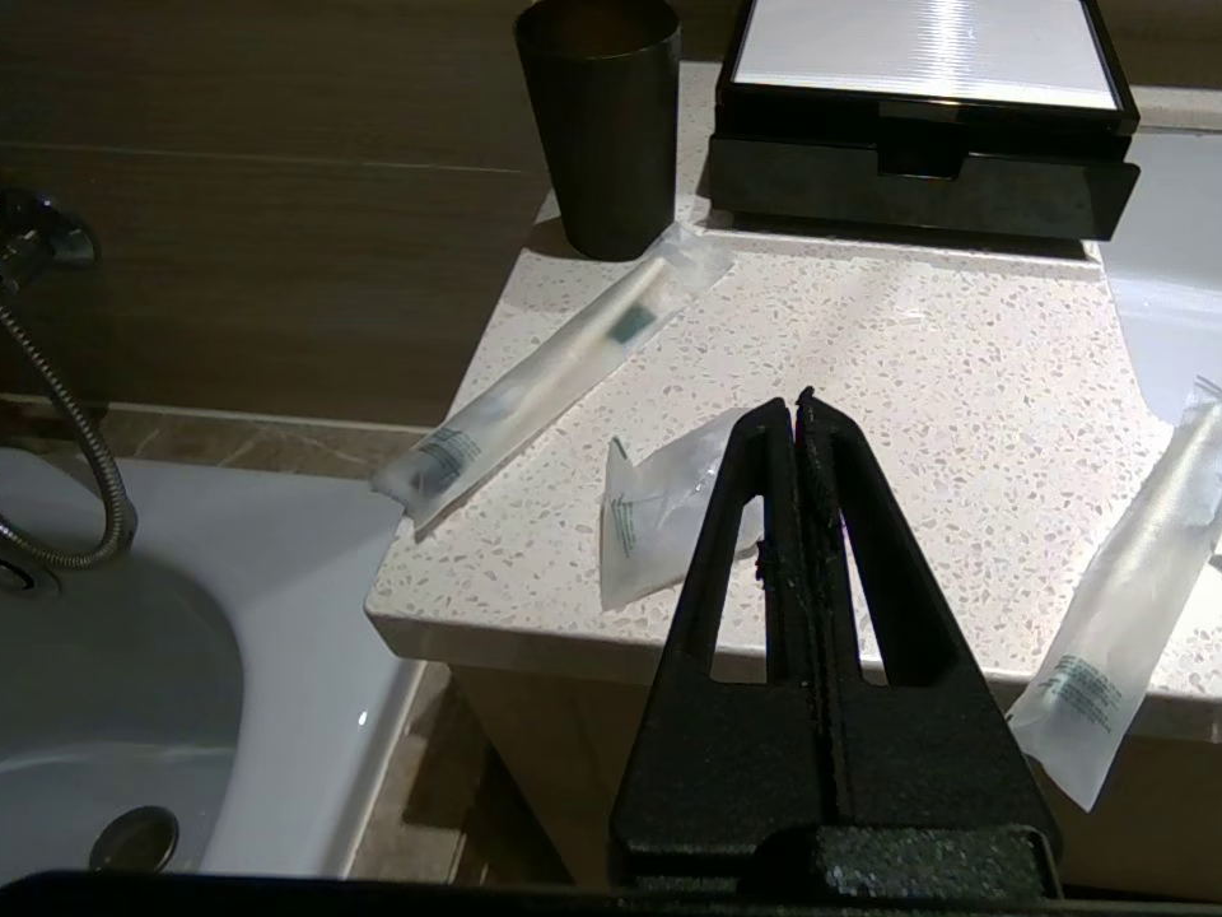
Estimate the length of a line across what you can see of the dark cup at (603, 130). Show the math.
Physical size ≈ 6.4 cm
Opposite edges: (539, 130), (676, 130)
Size in the image = 676 - 539 = 137 px
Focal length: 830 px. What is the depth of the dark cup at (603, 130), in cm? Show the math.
Distance from the camera = focal length * physical size / size in the image = 830 * 6.4 / 137 = 38.8 cm
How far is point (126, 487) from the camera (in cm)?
63.7
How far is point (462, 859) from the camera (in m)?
0.504
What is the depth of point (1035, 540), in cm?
32.5
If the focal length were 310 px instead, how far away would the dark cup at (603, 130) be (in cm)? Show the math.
Distance from the camera = focal length * physical size / size in the image = 310 * 6.4 / 137 = 14.5 cm
